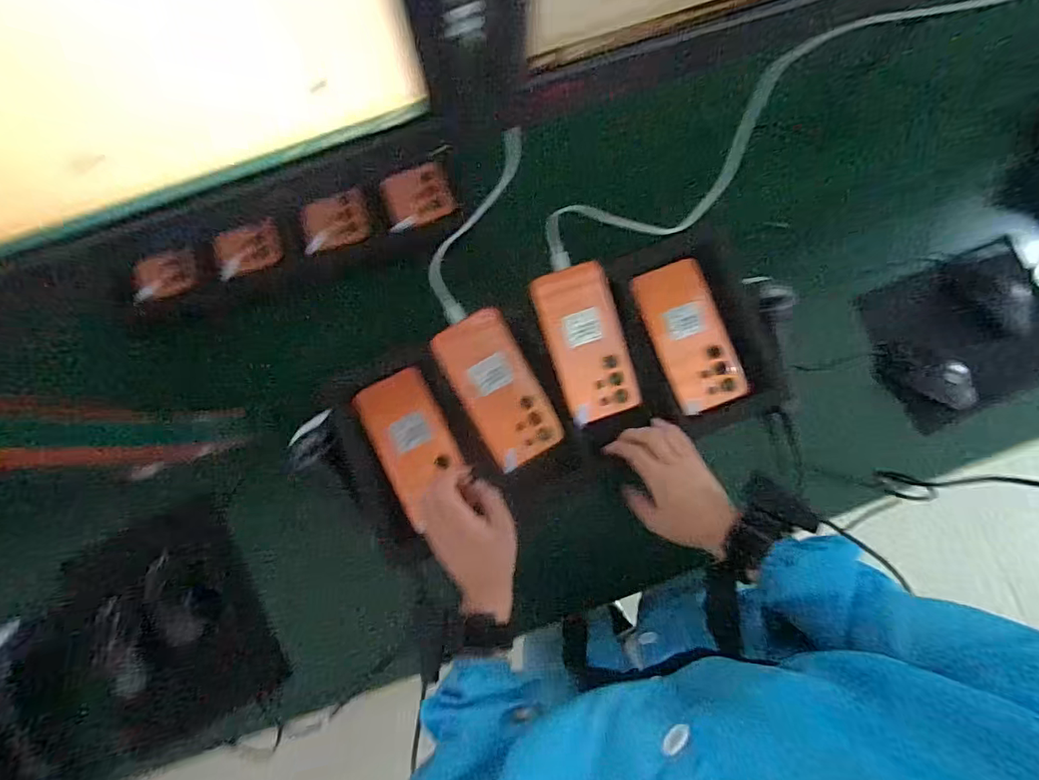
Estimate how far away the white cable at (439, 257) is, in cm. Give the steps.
Opposite edges: (516, 125), (447, 324)
Physical size ≈ 21.7 cm
Size in pixels = √((516 − 447)² + (324 − 125)²) = 211 px
Focal length ≈ 500 px
Depth = focal length × physical size ÷ size in pixels = 500 × 21.7 ÷ 211 = 51.4 cm
